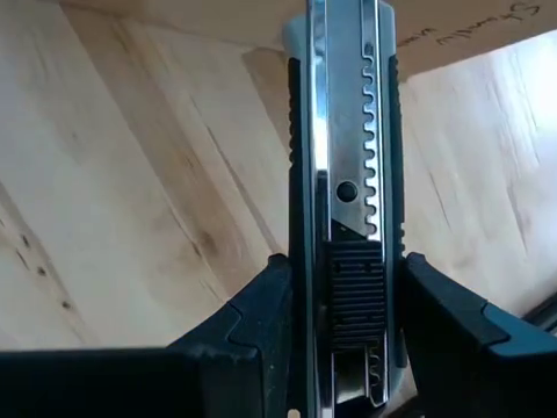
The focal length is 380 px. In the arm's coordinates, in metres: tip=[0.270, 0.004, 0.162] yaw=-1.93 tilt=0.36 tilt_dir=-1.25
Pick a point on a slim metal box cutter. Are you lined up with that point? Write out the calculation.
Slim metal box cutter: pixel (348, 308)
Going straight down, the gripper lands at: (350, 272)
Offset right in the picture ≈ -0.006 m
Offset up in the picture ≈ -0.003 m
Picture right, in the arm's axes = (cos(yaw), sin(yaw)) = (cos(-1.93), sin(-1.93)) = (-0.352, -0.936)
Picture up, in the arm's axes = (-sin(yaw), cos(yaw)) = (0.936, -0.352)
Move = offset right × picture right + offset up × picture up = -0.006 × (-0.352, -0.936) + (-0.003) × (0.936, -0.352) = (-0.001, 0.007) m
Goal = tip + move = (0.270, 0.004) + (-0.001, 0.007) = (0.269, 0.011) m
Distance to move = √((-0.001)² + 0.007²) = 0.007 m
Lined up (within 0.02 m)? 0.007 < 0.02, so yes
